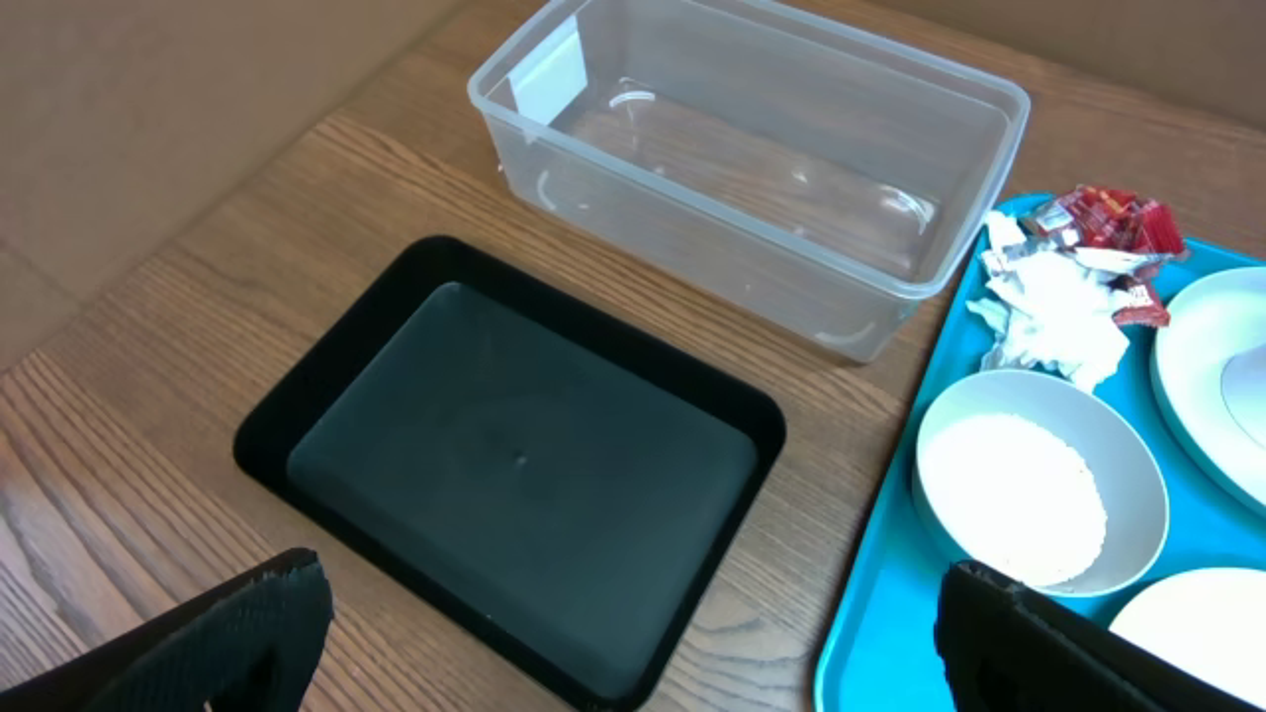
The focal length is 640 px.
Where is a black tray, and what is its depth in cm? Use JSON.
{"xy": [529, 455], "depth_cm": 39.0}
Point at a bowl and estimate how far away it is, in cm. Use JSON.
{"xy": [1025, 394], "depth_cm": 36.0}
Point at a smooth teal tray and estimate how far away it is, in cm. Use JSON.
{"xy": [881, 673], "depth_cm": 32.5}
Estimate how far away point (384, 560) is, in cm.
36.3
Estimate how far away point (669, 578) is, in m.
0.353
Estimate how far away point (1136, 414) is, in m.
0.388
